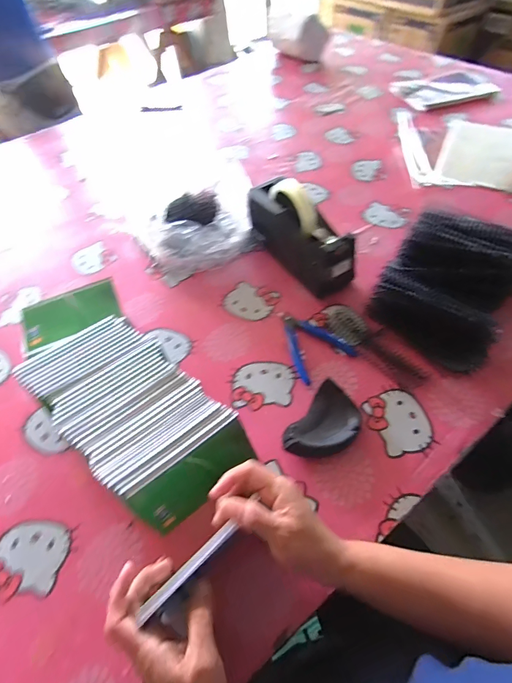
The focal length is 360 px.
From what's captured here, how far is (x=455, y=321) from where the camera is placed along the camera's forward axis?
0.470 m

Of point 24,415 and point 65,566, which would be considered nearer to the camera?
point 65,566

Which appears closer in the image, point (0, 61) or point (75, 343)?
point (75, 343)

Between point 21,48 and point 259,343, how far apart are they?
1.597 meters

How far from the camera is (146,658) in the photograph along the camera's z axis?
0.913 ft

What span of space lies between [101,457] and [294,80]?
3.946 ft

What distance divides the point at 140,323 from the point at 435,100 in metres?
0.963

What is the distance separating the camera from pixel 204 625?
289mm

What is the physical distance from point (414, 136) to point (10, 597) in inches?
39.25

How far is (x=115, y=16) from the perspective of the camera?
1636mm

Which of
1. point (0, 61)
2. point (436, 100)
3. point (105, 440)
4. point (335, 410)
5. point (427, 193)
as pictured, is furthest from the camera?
point (0, 61)

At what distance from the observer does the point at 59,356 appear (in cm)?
43.7

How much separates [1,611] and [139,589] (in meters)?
0.172

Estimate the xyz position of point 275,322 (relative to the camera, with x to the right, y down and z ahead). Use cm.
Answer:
(2.9, -2.9, 53.3)

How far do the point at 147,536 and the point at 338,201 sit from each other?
0.643m

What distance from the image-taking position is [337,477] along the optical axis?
42.0cm

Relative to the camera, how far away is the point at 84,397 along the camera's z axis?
411 mm

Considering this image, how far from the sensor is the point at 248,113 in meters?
1.314

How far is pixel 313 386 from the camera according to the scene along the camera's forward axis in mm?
478

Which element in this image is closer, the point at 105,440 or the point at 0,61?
the point at 105,440

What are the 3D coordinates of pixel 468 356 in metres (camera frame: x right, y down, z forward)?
(0.275, 0.018, 0.471)

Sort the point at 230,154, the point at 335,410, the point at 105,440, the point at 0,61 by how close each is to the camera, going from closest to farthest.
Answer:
the point at 105,440, the point at 335,410, the point at 230,154, the point at 0,61

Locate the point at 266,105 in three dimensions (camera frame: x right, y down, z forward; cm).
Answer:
(4.0, -90.1, 132.6)
